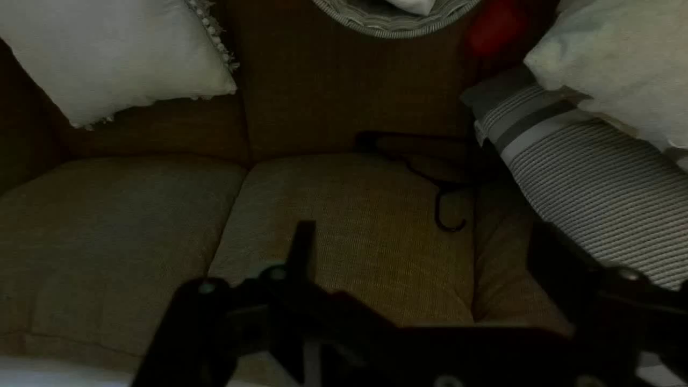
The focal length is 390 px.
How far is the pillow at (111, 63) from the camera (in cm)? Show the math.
Physical size ≈ 42.2 cm
Edge pixels: (20, 63), (227, 63)
Size in pixels = 227 - 20 = 207 px
Distance = focal length * physical size / size in pixels = 390 * 42.2 / 207 = 79.5 cm
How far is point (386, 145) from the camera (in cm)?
87.6
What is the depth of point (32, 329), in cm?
73.0
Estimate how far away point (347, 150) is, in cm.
91.2
